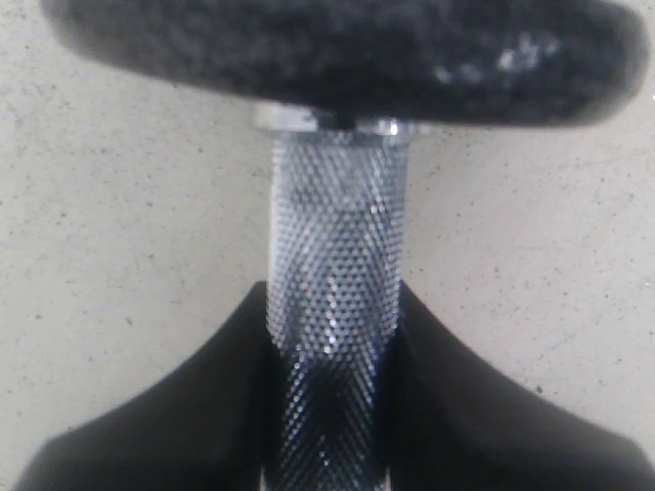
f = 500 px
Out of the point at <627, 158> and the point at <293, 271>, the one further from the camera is the point at <627, 158>.
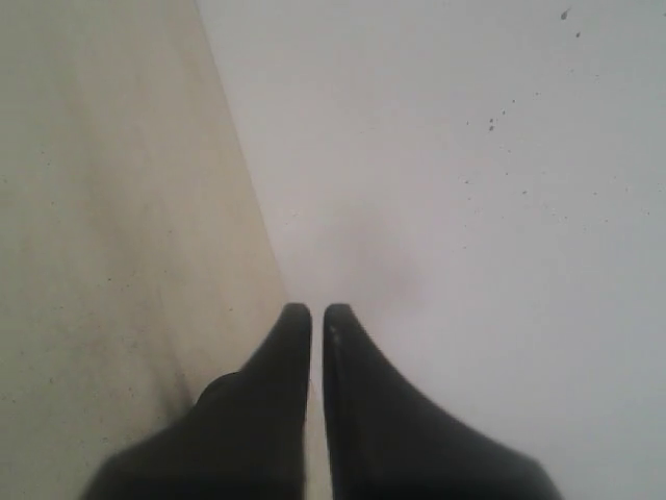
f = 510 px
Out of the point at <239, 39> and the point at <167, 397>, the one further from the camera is the point at <239, 39>.
